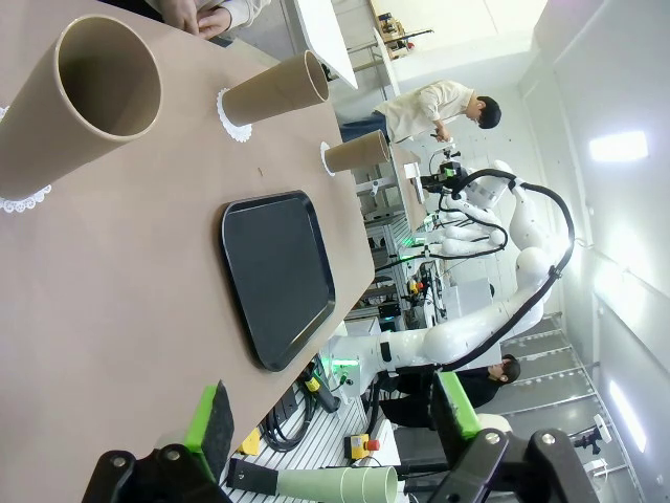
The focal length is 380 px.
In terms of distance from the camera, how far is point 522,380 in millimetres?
4076

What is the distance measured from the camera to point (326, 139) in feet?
3.292

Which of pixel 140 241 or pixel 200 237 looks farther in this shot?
pixel 200 237

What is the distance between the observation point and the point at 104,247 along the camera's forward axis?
32.4cm

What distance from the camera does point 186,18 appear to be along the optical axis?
55.6 centimetres

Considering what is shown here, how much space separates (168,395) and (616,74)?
3704 mm

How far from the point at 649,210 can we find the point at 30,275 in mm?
3637

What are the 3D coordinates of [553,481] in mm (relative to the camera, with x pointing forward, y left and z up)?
(73, -56, -58)

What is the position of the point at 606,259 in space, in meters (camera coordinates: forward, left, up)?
(3.299, -2.906, -0.051)

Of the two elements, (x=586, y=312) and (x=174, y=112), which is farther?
(x=586, y=312)

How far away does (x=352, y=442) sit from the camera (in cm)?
107.7

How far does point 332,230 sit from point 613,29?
320.6cm

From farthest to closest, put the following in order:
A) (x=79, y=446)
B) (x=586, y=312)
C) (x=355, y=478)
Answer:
(x=586, y=312) → (x=355, y=478) → (x=79, y=446)

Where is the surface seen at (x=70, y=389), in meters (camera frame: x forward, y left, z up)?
(0.257, 0.224, -0.115)

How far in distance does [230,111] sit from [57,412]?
48.8 cm

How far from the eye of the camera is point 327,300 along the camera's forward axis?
2.622ft

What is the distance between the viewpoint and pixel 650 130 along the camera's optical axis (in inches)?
82.94

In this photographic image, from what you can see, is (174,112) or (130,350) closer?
(130,350)

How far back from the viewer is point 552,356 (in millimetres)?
4308

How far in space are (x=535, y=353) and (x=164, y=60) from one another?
5.303 meters

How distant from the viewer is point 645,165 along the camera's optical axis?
91.04 inches

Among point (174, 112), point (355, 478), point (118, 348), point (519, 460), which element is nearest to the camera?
point (519, 460)

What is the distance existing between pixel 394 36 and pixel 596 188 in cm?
285.5
